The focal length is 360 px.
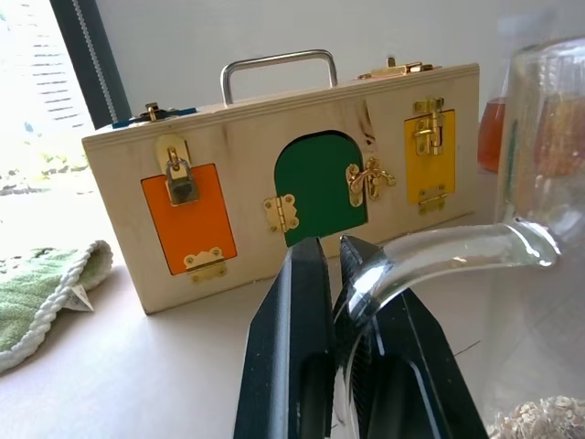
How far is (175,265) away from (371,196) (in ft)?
0.509

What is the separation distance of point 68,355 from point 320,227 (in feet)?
0.628

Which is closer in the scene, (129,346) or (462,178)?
(129,346)

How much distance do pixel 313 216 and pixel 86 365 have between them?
0.177 meters

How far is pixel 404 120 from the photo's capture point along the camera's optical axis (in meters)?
0.270

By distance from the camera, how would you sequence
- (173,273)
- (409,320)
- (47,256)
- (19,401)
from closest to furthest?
(409,320), (19,401), (173,273), (47,256)

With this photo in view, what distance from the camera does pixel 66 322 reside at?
26.5 cm

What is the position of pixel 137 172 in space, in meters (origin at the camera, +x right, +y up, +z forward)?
(-0.097, 0.030, 0.222)

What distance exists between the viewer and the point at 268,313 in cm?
6.8

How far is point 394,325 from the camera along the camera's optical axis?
6.5 cm

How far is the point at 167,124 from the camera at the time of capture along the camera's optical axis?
217mm

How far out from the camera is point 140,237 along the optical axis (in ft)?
0.779

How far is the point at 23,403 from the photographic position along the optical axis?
0.196 meters

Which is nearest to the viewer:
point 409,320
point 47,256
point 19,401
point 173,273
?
point 409,320

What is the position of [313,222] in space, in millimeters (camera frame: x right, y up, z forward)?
(15, -1, 274)

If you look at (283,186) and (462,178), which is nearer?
(283,186)

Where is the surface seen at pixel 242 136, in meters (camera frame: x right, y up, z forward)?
(-0.033, 0.055, 0.234)

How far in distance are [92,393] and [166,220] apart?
0.108m

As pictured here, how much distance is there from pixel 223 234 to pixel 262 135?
2.90 inches

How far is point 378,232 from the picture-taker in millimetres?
298

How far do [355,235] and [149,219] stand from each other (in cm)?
15.5

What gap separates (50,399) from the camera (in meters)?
0.196
